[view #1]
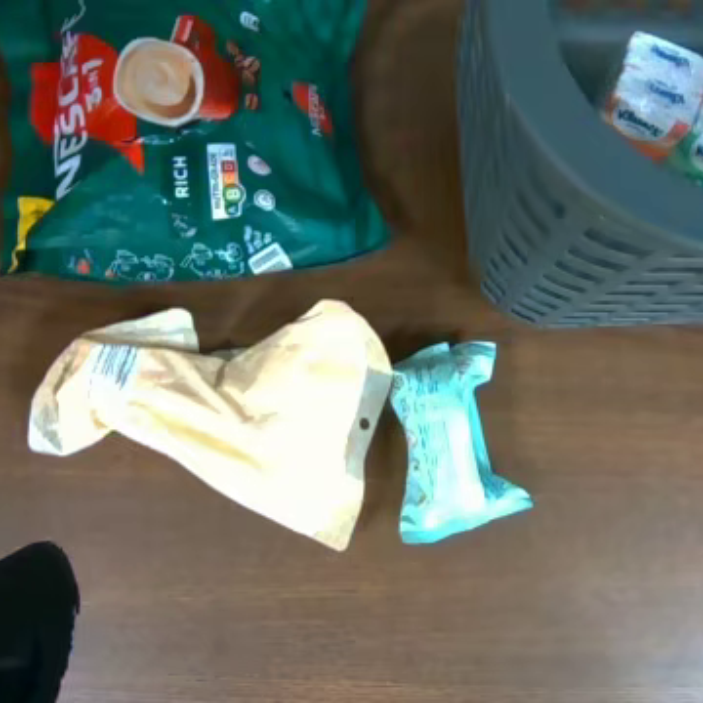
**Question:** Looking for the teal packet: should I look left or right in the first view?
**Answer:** right

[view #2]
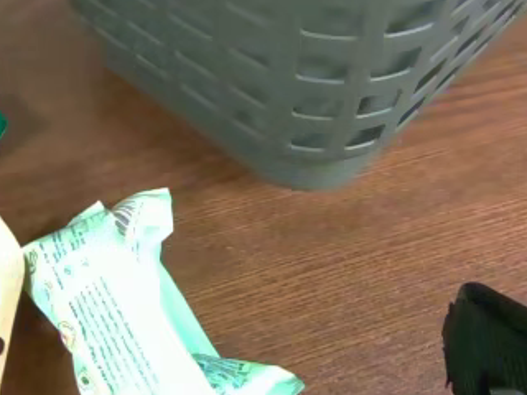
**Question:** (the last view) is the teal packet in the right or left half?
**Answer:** left

